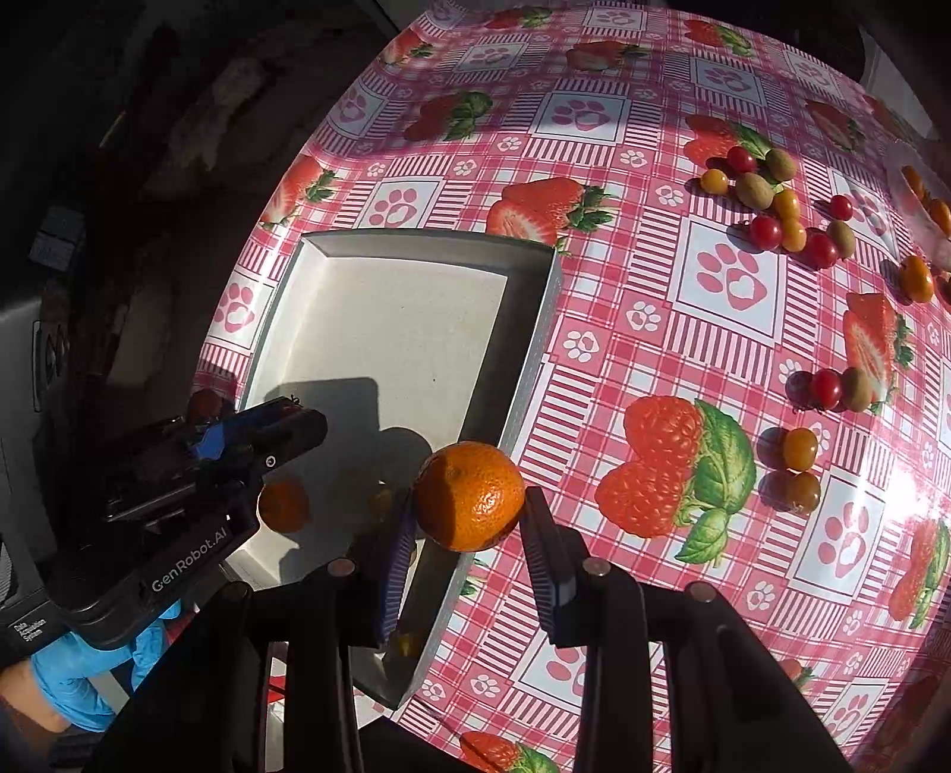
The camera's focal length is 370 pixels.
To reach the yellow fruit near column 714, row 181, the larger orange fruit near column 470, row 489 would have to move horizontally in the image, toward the right.
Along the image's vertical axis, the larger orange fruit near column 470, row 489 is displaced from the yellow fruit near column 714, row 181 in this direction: down.
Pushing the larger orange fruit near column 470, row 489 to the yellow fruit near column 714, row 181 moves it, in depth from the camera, farther
